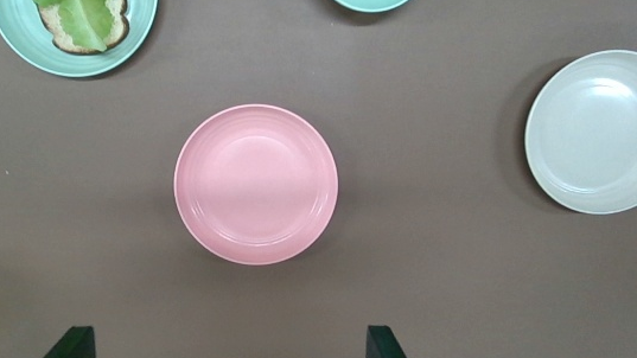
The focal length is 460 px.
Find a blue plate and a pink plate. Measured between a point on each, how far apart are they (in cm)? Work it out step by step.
Blue plate: pixel (18, 24), depth ≈ 54.3 cm
Pink plate: pixel (255, 170), depth ≈ 57.4 cm
Gap in the image plane ≈ 33.1 cm
Depth gap = 57.4 - 54.3 = 3.1 cm
Straight-line distance = sqrt(gap in the image plane^2 + depth gap^2) = sqrt(33.1^2 + 3.1^2) = 33.2 cm
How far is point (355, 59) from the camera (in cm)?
55.6
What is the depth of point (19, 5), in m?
0.54
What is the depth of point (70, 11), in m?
0.52
